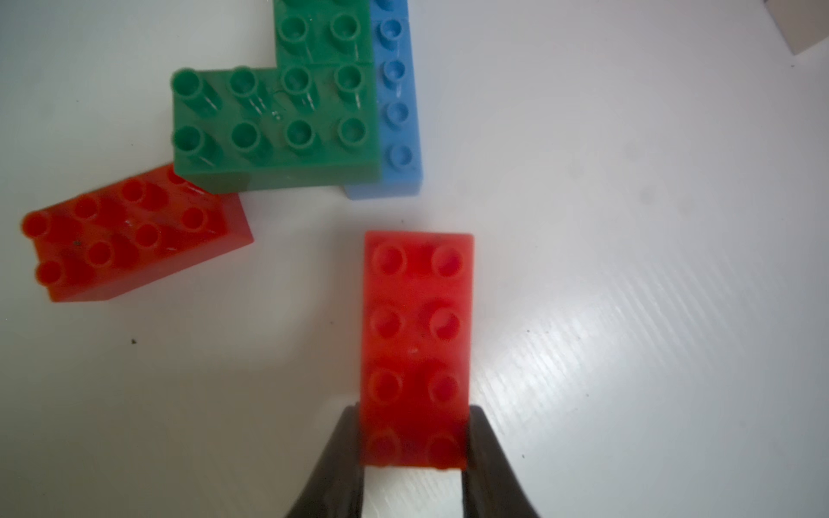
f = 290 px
The true width of the red studded plastic brick @ column 419, row 266 is 3.1 centimetres.
Lengthwise, the green brick @ column 269, row 128 comes in at around 6.2 centimetres.
The z-distance from the camera to the blue rectangular studded plastic brick @ column 401, row 166 is 10.9 centimetres.
The distance of the green brick @ column 269, row 128 from the blue rectangular studded plastic brick @ column 401, row 166 is about 4.5 centimetres.
